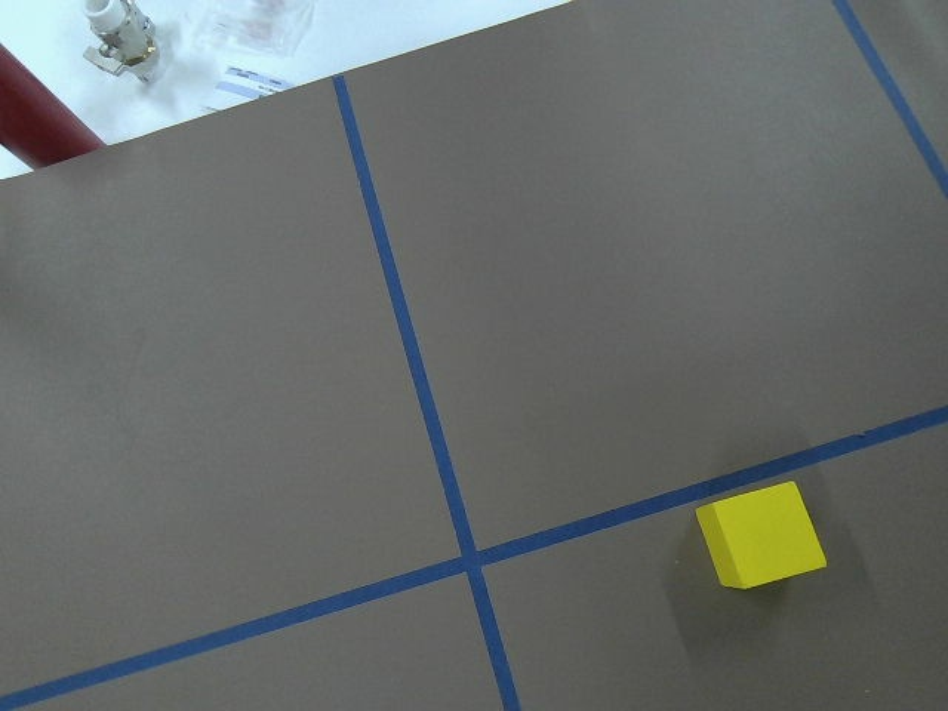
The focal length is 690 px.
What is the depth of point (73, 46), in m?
0.720
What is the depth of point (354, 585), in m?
0.454
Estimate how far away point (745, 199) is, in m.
0.503
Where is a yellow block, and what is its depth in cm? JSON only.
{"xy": [759, 535], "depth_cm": 39.1}
